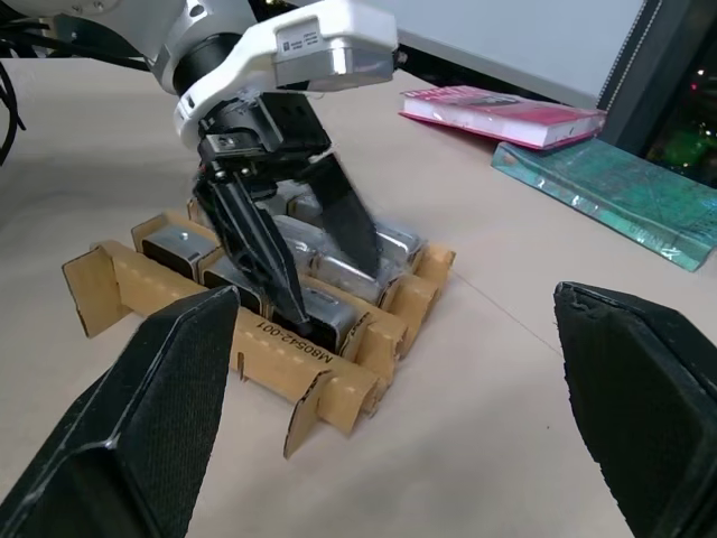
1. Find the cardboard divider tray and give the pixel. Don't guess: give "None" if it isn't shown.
<294, 346>
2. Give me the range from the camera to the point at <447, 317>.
31.2 centimetres
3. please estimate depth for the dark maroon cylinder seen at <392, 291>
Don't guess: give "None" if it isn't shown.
None
